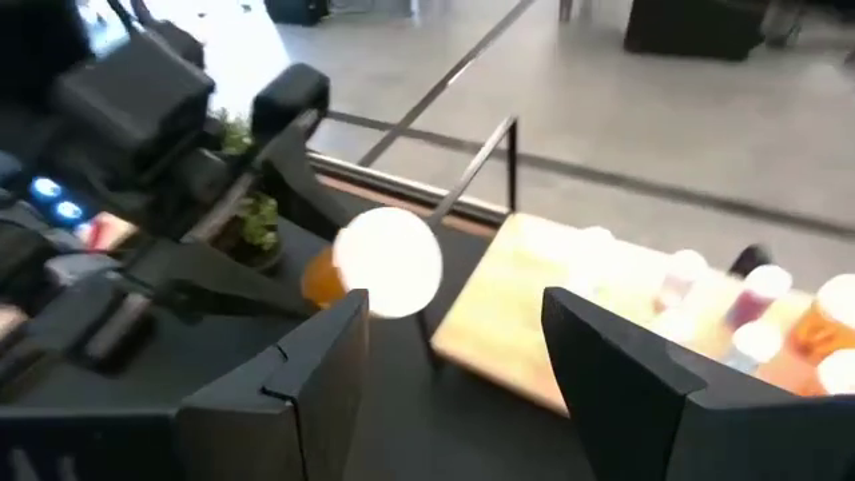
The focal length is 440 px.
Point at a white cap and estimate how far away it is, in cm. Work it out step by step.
Position in the image: (388, 254)
Edge pixels: (351, 222), (429, 300)
Span in pixels = √((429 - 351)² + (300 - 222)²) = 110 px
Actual span ≈ 4.4 cm
Distance from the camera = focal length · actual span / span in pixels = 440 · 4.4 / 110 = 17.6 cm
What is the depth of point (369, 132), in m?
2.265
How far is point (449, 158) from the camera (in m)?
2.023
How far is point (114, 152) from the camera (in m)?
0.170
